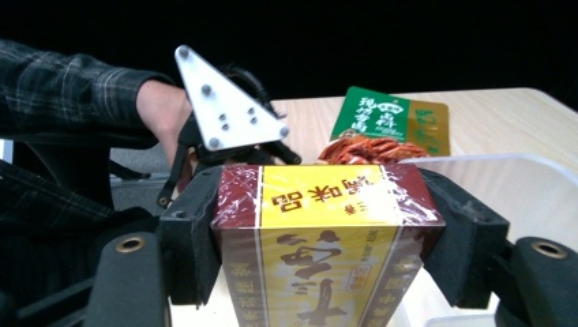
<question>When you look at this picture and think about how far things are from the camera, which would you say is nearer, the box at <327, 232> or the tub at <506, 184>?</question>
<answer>The box</answer>
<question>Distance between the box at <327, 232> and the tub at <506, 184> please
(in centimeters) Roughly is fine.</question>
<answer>25 cm</answer>
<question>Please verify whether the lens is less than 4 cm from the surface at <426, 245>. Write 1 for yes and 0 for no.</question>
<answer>0</answer>
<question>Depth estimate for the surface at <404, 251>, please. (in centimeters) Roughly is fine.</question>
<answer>8 cm</answer>
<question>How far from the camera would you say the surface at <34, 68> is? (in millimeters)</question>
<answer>311 mm</answer>
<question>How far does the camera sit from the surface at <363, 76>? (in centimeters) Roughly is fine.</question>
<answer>83 cm</answer>
